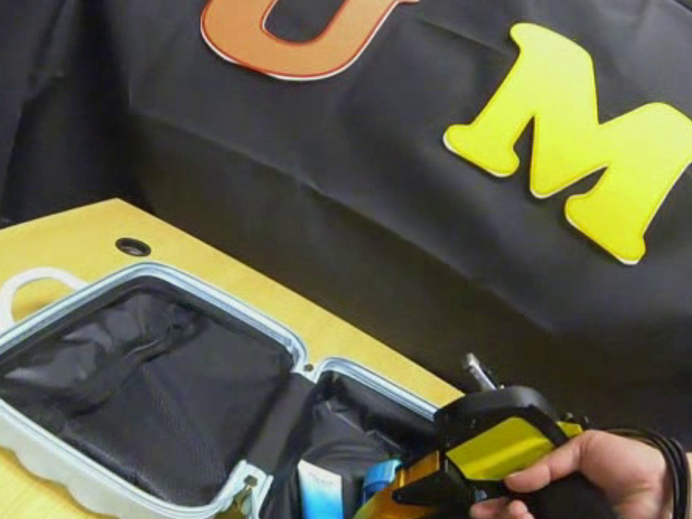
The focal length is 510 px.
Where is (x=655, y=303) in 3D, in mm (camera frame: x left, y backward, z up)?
(-488, -667, -41)

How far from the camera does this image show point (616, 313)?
684 mm

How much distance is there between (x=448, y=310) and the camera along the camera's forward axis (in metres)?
0.740

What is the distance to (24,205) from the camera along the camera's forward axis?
0.765 metres

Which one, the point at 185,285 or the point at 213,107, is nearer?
the point at 185,285

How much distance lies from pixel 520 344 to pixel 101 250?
24.89 inches

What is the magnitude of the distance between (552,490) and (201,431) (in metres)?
0.274

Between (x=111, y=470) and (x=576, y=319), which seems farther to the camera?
(x=576, y=319)

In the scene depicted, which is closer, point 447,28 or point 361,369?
point 361,369

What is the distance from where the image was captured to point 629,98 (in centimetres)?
61.7

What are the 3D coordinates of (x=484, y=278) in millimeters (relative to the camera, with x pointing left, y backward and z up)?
(-205, -714, -25)

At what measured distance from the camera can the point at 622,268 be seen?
0.670m

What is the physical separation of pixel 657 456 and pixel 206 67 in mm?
777

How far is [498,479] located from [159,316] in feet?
1.234

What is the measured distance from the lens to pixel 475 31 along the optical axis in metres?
0.647

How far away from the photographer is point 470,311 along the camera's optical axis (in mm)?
731

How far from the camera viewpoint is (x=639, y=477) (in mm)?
229

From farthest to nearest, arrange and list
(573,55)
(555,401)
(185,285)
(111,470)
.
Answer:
1. (555,401)
2. (573,55)
3. (185,285)
4. (111,470)

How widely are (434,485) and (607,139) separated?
60.8 centimetres

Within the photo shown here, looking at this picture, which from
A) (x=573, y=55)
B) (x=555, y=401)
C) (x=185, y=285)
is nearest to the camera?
(x=185, y=285)

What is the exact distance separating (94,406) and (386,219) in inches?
20.00

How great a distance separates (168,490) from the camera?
0.911ft

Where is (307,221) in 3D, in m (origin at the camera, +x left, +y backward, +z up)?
(0.057, -0.748, 0.067)
